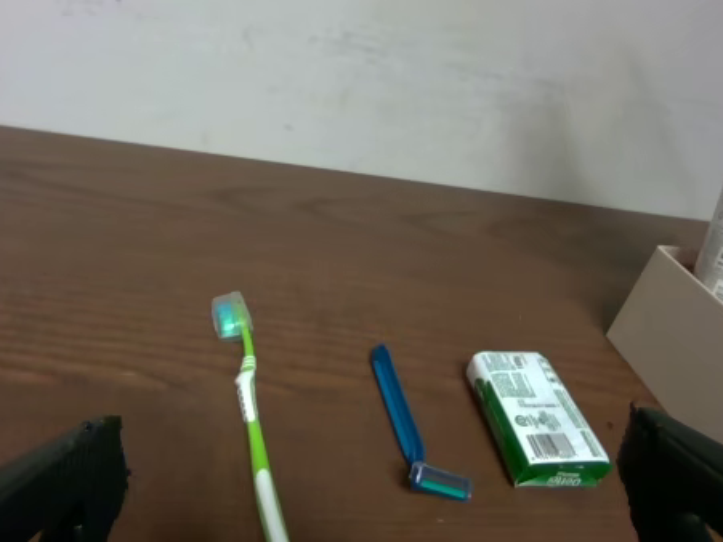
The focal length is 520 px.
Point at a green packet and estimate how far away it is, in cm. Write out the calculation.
Pixel: (553, 453)
Opposite edges: (510, 353), (566, 484)
Size in pixels = √((566 - 510)² + (484 - 353)²) = 142 px
Real size ≈ 8.4 cm
Distance = focal length · real size / size in pixels = 520 · 8.4 / 142 = 30.8 cm
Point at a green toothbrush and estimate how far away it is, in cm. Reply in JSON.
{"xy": [233, 323], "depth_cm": 34.5}
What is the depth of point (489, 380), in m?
0.326
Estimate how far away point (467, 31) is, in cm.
54.5
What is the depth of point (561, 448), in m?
0.289
